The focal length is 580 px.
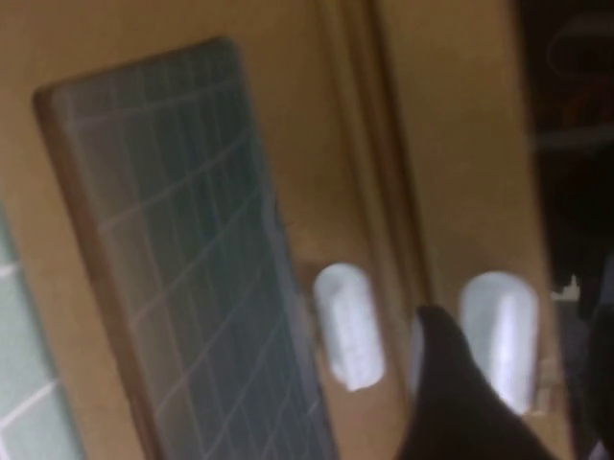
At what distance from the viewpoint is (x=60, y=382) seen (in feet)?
0.767

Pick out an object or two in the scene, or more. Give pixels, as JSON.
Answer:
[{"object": "window", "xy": [182, 258]}]

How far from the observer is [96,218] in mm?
197

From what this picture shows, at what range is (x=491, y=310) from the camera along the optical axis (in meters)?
0.146

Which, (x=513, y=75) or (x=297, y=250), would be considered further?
(x=297, y=250)

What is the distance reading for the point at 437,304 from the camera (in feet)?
0.522

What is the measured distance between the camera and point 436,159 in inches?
5.84

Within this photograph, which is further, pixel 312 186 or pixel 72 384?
pixel 72 384

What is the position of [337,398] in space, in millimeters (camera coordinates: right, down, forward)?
(12, 52, 186)

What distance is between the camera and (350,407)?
18.5 cm

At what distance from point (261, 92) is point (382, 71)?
3.5 cm

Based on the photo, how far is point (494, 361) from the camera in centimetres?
14.8

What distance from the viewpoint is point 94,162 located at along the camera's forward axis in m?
0.195

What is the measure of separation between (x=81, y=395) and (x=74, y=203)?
0.075m

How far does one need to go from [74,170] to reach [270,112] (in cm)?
7.3

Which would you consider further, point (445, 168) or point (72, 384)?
point (72, 384)

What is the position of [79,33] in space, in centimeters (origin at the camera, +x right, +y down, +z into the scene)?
(-6.7, -6.3, 17.9)

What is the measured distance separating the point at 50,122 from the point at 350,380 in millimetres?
127
